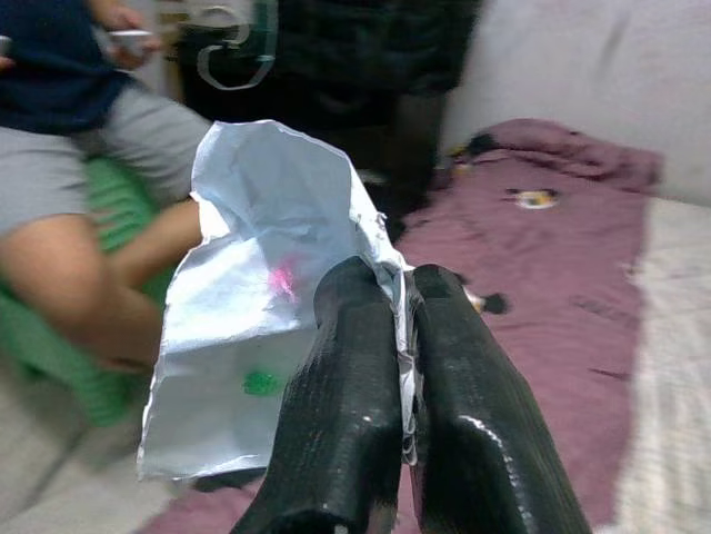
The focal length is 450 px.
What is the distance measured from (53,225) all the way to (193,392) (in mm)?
683

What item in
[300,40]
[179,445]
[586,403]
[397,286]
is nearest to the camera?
[397,286]

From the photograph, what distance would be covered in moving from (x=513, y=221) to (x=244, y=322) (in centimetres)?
92.3

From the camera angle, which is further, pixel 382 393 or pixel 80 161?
pixel 80 161

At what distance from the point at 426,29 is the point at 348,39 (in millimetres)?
169

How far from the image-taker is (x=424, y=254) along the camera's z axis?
85.6cm

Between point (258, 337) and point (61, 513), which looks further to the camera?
point (61, 513)

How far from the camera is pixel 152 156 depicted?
0.894 metres

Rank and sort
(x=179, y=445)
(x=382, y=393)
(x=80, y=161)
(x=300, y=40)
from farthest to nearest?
(x=300, y=40)
(x=80, y=161)
(x=179, y=445)
(x=382, y=393)

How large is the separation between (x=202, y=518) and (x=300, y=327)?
1.341ft

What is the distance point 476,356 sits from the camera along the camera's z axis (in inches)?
2.53

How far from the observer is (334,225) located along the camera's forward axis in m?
0.118

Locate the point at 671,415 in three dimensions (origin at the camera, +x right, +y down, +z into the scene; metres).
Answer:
(0.408, 0.194, 0.581)

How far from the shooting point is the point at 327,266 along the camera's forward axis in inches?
4.70

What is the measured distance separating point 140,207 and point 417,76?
650mm

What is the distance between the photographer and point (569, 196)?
106.8 cm

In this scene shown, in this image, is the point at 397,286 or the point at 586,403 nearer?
the point at 397,286

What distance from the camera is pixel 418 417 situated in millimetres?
66

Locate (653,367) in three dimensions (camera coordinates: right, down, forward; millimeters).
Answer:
(433, 149, 652)

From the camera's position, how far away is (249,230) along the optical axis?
12.9 centimetres

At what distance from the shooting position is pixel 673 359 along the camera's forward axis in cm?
66.8

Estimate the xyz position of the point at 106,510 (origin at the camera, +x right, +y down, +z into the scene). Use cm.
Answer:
(-48.5, 47.7, 88.1)

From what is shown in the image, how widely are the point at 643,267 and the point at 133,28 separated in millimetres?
1091
